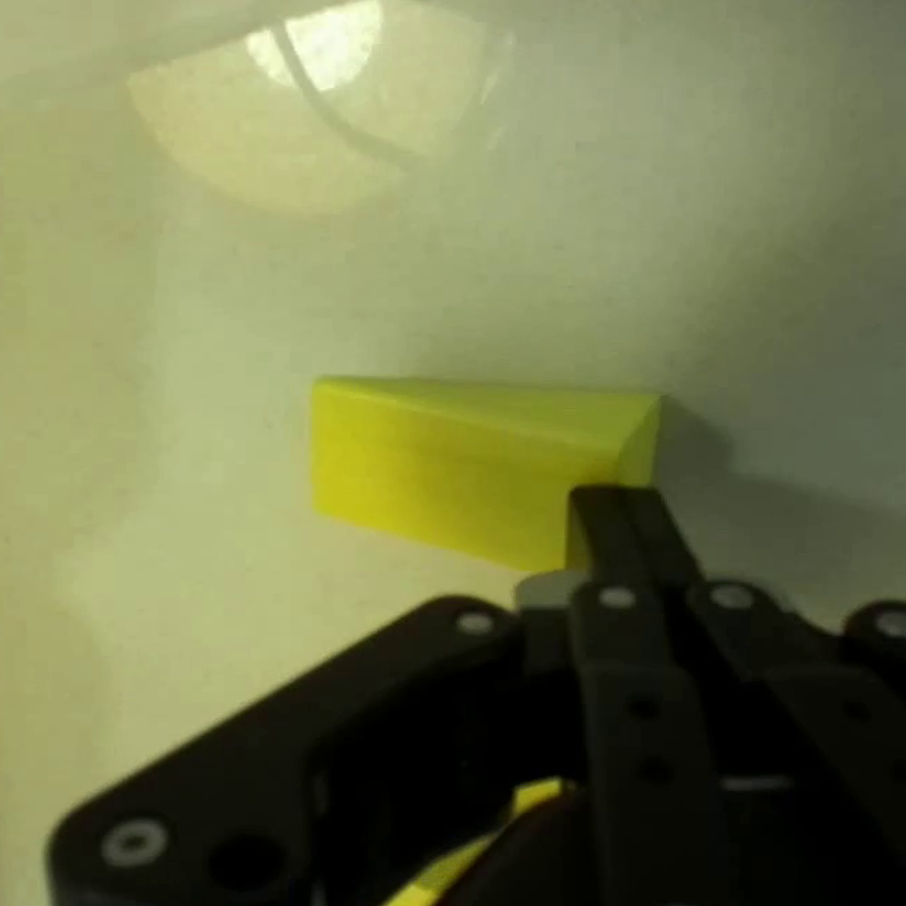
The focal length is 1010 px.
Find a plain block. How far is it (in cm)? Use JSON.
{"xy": [437, 470], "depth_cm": 18.2}
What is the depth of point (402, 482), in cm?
18.6
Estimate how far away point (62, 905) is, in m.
0.079
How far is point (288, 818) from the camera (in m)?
0.090
